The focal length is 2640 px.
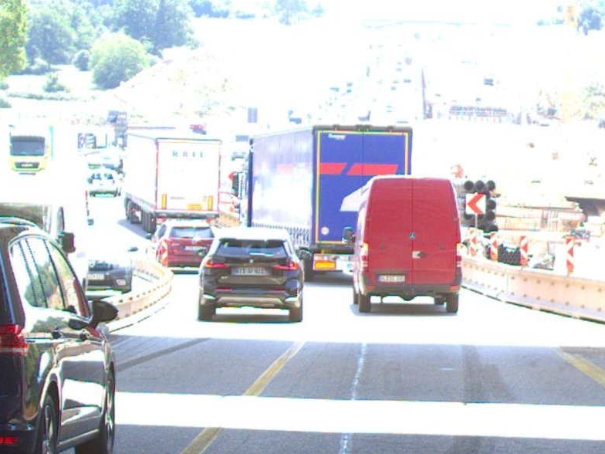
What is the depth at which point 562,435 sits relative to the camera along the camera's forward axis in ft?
69.6

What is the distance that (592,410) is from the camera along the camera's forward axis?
2431 centimetres

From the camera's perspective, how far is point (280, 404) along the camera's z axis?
80.9ft

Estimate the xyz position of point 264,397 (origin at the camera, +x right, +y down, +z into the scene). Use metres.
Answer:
(-0.37, 1.64, 25.73)

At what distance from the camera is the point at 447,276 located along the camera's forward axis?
163 ft

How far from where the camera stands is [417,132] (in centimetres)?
6676

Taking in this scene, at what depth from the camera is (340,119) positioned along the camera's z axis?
66774 mm

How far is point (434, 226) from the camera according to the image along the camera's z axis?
49.7 metres

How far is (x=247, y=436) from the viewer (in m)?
20.8

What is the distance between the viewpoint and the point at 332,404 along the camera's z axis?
2478cm
